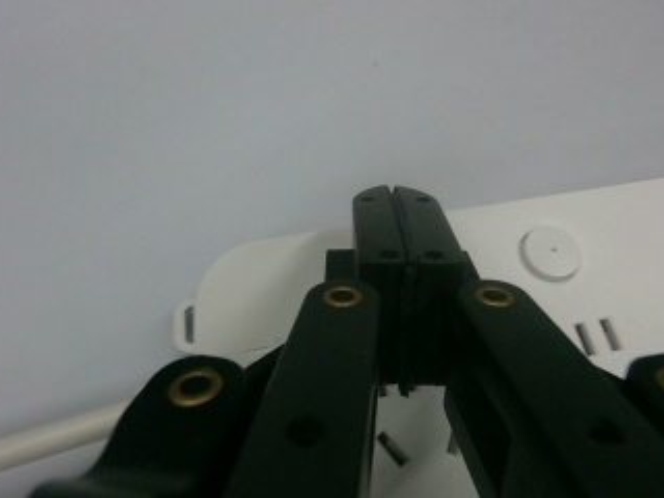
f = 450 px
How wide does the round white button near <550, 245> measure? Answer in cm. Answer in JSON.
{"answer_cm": 1.5}
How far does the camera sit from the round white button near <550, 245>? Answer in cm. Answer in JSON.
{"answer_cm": 11.7}
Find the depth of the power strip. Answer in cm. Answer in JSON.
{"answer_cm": 11.6}
